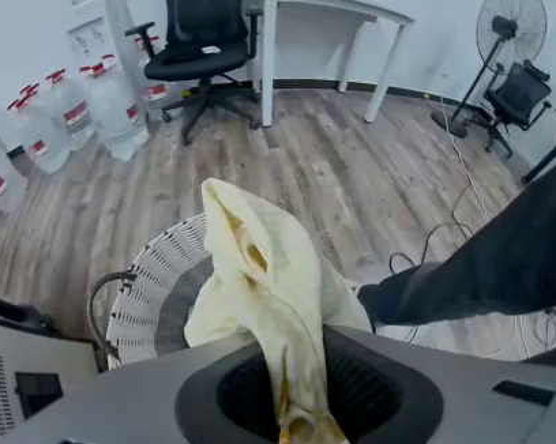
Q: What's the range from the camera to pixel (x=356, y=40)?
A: 122.3 cm
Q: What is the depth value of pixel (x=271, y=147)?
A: 116.2 cm
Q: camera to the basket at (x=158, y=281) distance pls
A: 43.7 cm
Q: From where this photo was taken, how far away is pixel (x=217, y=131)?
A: 124.4 cm
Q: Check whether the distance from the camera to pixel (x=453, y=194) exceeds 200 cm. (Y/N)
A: N
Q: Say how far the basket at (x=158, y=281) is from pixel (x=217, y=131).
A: 108.2 cm
